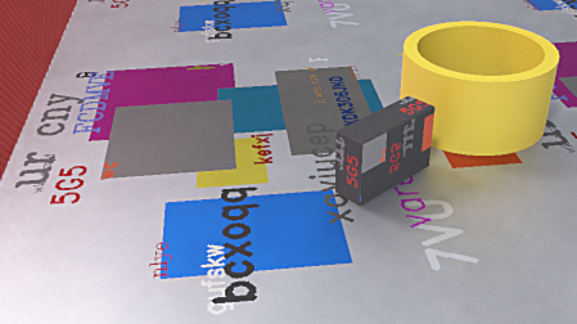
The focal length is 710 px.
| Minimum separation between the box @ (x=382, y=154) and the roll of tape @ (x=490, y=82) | 0.019 meters |
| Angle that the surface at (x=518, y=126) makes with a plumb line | 0 degrees |
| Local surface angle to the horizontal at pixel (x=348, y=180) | 90 degrees |
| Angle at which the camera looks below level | 32 degrees |
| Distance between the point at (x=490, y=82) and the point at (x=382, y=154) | 0.078 meters |
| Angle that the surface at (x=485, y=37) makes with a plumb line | 0 degrees |
